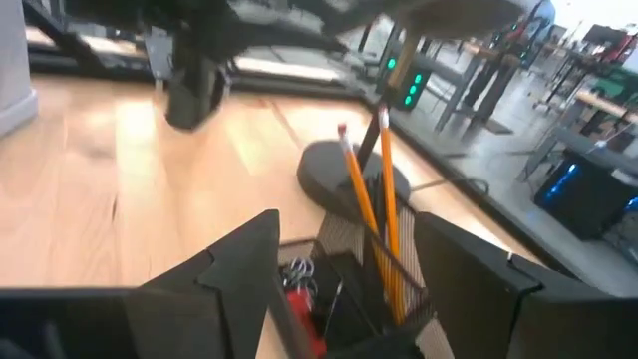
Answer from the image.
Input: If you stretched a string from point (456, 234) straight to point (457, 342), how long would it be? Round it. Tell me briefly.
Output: 1 inch
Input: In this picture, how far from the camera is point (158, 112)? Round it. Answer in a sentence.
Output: I'd say 18 inches.
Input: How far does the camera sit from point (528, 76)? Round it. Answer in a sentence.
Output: The depth is 186 inches.
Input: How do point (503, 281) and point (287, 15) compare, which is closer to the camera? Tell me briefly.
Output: Point (503, 281), it seems.
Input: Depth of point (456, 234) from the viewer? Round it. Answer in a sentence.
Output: Its depth is about 3 inches.
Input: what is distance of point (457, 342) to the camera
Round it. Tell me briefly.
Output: Maybe 3 inches.
